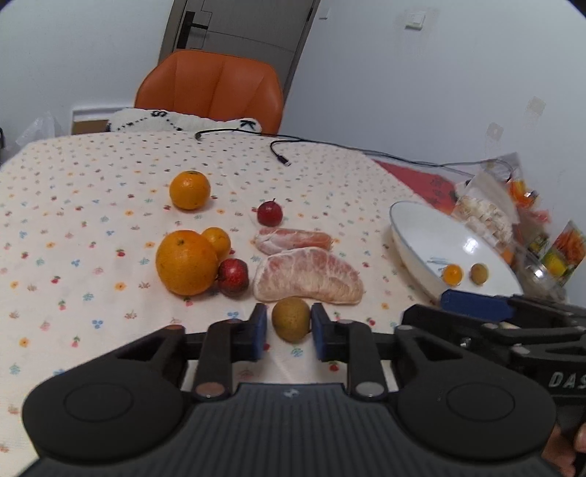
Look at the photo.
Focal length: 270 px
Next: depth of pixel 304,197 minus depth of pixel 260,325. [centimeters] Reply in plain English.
Pixel 304,197 is 21.8 cm farther back.
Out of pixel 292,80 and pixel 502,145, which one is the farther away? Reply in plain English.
Pixel 292,80 lies farther out.
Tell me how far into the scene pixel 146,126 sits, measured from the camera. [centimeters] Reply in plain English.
Roughly 63.0 cm.
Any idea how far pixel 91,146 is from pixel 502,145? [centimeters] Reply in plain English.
Best guess: 109.7 cm.
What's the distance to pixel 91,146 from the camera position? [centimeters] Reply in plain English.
Estimated at 29.7 cm.
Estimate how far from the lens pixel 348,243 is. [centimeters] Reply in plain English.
Close to 28.2 cm.
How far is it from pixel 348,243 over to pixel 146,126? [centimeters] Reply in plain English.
About 66.7 cm.
